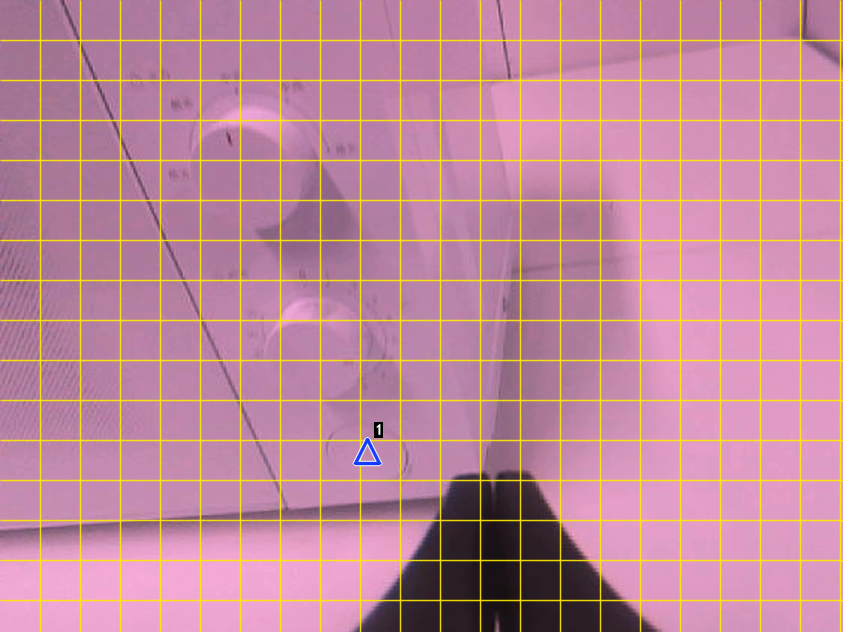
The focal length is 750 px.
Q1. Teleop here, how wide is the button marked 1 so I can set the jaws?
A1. roughly 35 millimeters

